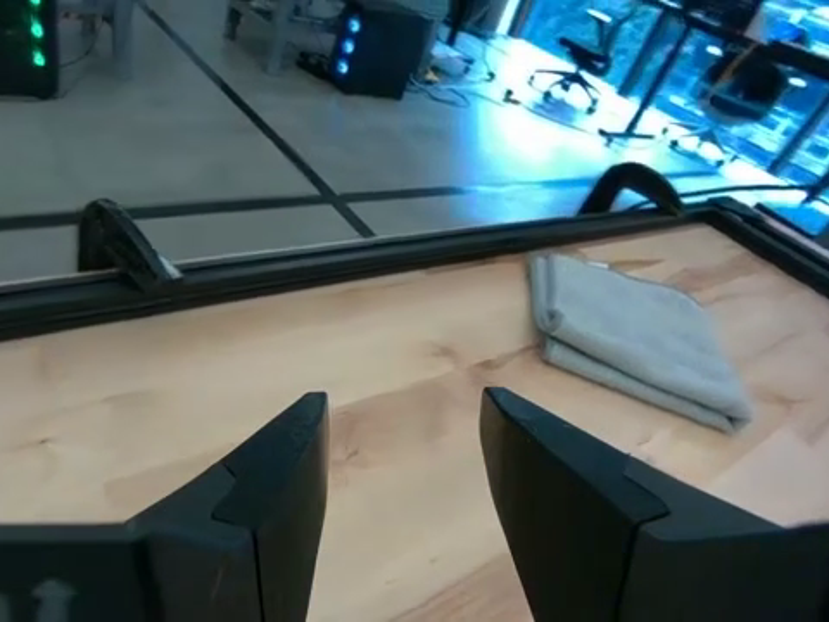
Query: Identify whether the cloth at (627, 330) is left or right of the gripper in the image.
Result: right
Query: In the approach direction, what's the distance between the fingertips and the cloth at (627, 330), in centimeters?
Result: 28.6
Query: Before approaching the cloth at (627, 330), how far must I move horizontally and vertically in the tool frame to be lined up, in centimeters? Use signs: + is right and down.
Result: 19.2, 9.4
